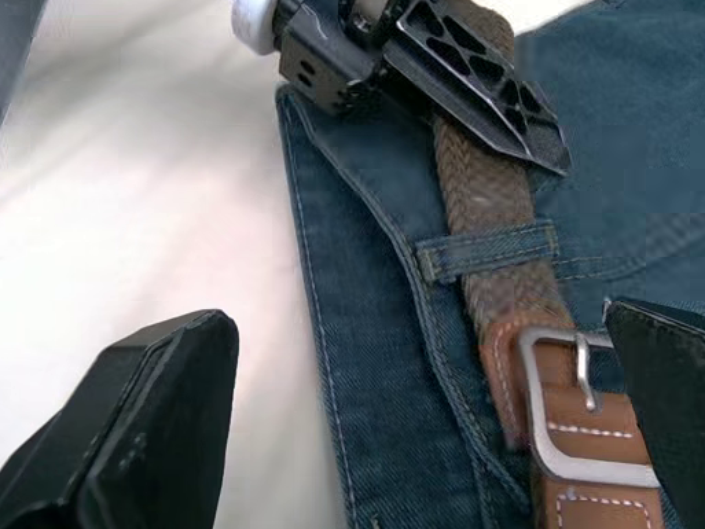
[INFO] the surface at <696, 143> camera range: 22.1 cm.
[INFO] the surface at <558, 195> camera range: 20.9 cm.
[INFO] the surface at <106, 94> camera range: 28.7 cm.
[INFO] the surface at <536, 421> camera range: 12.7 cm.
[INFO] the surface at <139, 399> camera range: 6.5 cm.
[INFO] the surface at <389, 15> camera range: 16.2 cm.
